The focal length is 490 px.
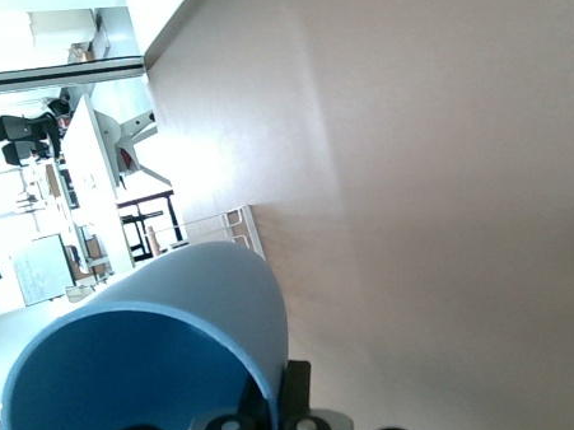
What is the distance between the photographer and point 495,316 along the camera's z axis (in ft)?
1.537

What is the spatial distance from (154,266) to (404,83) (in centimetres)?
39.3

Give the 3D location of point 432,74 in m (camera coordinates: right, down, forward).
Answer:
(0.138, -0.133, 0.459)

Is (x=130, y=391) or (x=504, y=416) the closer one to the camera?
(x=130, y=391)

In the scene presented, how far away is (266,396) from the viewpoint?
0.134m

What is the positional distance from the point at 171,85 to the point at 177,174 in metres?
0.237

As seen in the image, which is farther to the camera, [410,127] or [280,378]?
[410,127]

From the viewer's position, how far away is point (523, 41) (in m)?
0.369

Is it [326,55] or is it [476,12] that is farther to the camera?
[326,55]

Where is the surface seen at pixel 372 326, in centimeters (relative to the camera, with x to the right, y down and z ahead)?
(11.7, 15.2, 66.9)

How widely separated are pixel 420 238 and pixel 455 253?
0.049m

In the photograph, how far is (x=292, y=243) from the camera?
815 mm

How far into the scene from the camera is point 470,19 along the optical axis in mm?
406

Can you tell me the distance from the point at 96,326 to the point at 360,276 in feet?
1.668

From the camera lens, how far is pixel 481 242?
46.0 centimetres

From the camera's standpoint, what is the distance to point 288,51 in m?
0.671

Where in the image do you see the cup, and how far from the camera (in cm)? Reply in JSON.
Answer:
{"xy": [149, 382], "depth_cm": 20.8}

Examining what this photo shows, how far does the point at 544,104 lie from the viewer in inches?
14.51
